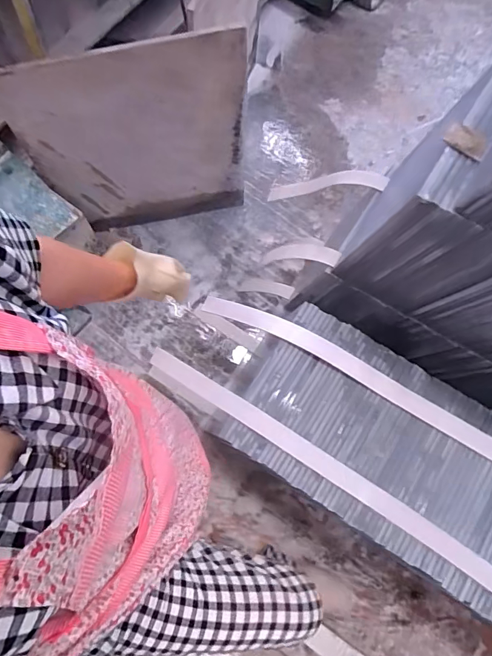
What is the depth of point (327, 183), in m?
0.916
